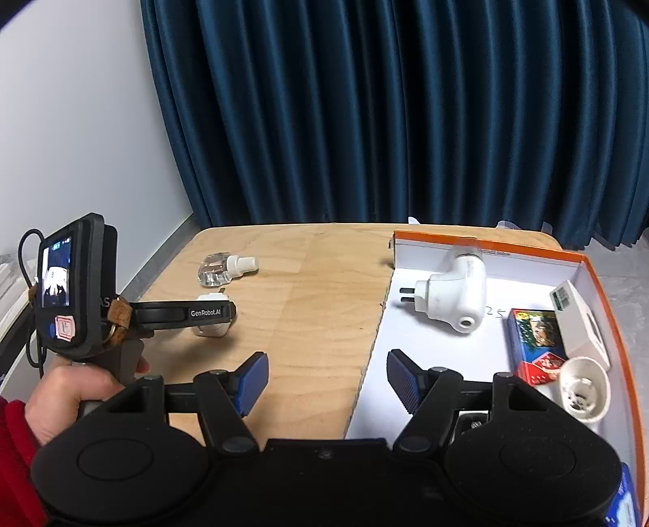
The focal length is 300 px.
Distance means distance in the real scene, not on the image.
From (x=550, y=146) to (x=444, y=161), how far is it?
14.64 inches

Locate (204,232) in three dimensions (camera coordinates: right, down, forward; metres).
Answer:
(-0.199, -0.085, 0.466)

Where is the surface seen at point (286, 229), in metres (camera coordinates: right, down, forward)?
(-0.055, -0.078, 0.426)

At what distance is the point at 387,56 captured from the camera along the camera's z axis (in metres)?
0.601

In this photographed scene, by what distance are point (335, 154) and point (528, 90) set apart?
0.656 meters

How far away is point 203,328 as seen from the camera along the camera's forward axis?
0.883ft

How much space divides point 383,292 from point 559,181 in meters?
0.921

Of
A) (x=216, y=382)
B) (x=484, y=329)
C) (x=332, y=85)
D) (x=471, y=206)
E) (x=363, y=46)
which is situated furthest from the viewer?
(x=471, y=206)

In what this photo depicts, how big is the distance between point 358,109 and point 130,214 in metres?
0.825

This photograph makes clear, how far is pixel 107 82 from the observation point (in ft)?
2.040

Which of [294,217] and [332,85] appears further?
[294,217]

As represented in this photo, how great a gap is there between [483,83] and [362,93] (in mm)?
348

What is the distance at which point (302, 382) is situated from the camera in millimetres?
239

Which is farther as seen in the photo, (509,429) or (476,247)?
(476,247)

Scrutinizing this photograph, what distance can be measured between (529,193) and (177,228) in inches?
52.18

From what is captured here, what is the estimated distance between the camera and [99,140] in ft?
2.239

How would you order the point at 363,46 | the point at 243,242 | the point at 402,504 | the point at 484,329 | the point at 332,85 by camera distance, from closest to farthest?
the point at 402,504
the point at 484,329
the point at 243,242
the point at 363,46
the point at 332,85

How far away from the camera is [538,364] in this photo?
0.188m

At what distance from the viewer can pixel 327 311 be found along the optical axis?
296mm

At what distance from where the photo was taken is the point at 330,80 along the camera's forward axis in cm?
70.0

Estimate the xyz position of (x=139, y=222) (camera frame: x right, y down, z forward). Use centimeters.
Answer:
(-67.0, -22.3, 92.8)

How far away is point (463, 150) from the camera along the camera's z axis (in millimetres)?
777

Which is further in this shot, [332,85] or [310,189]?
[310,189]
